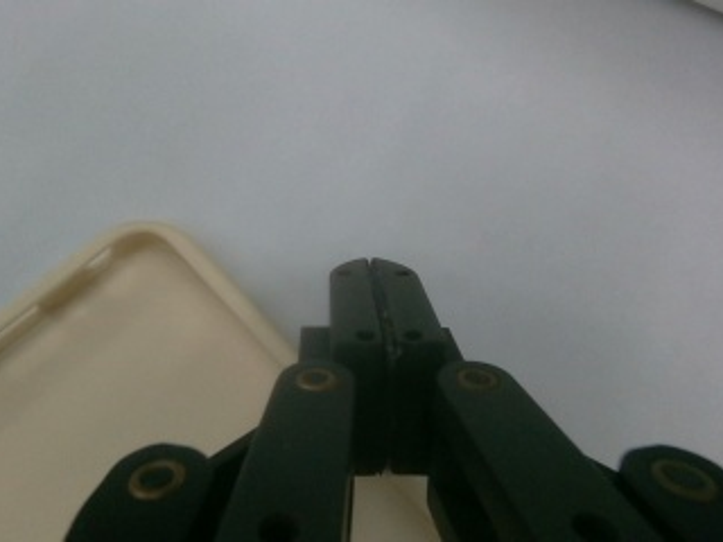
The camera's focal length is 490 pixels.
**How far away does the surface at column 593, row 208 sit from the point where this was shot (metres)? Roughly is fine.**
I'd say 0.14 metres.

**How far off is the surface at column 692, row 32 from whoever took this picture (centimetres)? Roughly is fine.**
Its depth is about 16 centimetres.

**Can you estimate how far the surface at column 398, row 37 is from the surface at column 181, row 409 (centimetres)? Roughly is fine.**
Around 12 centimetres, point to point.

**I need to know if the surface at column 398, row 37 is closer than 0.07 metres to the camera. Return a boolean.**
False

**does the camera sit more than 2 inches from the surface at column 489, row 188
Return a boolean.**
True

